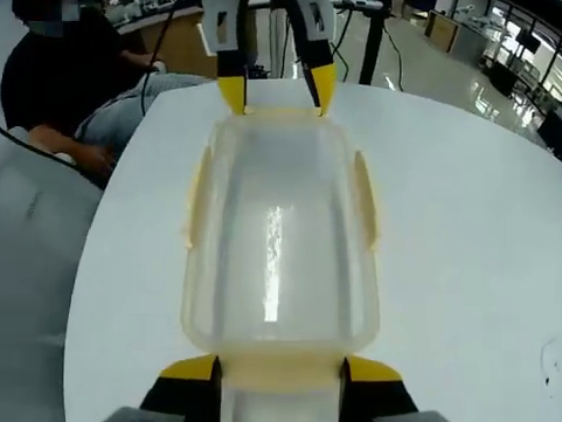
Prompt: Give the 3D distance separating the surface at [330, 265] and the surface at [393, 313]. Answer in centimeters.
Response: Close to 7.4 centimeters.

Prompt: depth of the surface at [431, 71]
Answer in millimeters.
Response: It's 2073 millimeters away.

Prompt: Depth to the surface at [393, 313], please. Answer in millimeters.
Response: The camera is 182 millimeters from the surface at [393, 313].

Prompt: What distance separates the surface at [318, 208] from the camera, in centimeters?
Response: 19.4 centimeters, roughly.

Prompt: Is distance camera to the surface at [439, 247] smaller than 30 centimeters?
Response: yes

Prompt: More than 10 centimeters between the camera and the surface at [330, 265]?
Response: yes

